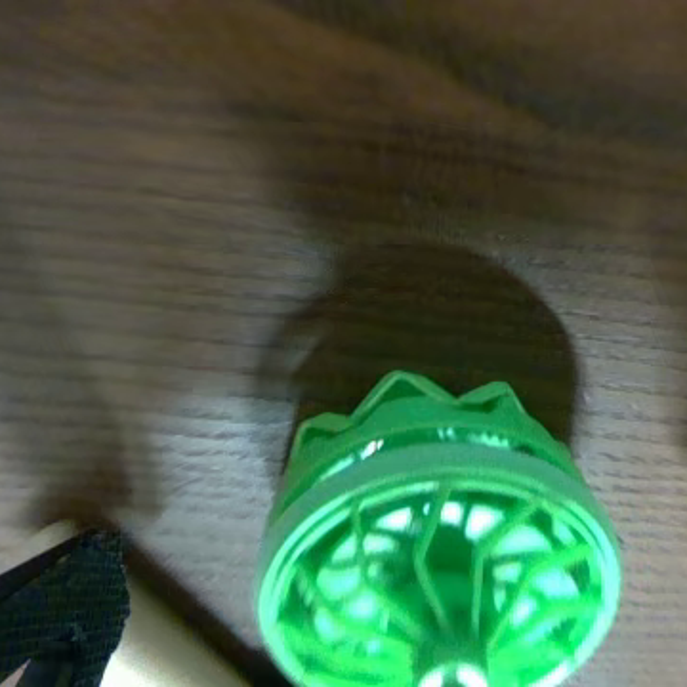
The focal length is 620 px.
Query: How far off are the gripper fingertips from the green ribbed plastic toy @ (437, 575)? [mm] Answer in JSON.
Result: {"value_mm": 17}
